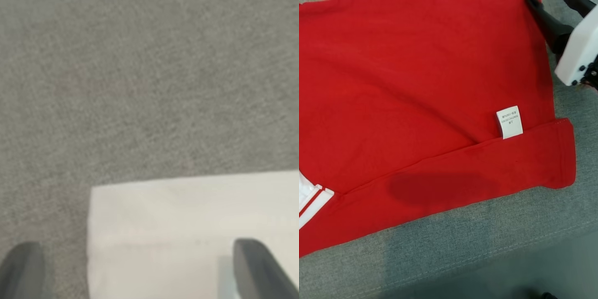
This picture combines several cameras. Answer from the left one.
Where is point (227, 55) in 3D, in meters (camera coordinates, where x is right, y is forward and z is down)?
(0.022, 0.140, -0.026)

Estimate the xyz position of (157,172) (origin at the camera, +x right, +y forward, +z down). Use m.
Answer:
(0.002, 0.121, 0.006)

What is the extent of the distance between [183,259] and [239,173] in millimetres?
27

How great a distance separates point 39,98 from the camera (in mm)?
132

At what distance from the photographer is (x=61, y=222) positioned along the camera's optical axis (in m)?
0.114

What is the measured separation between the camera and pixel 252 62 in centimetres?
13.9

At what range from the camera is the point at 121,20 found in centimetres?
14.7

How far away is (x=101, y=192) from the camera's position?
0.119m

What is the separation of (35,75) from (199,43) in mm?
47

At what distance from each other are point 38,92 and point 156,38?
3.7cm

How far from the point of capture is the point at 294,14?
0.148m

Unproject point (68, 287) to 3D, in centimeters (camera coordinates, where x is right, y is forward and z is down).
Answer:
(-1.9, 10.6, 3.2)

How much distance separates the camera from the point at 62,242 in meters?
0.111

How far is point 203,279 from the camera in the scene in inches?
4.36

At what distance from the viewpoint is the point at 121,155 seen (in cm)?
12.3

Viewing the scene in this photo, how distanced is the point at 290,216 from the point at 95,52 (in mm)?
71

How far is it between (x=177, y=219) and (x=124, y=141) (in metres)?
0.025
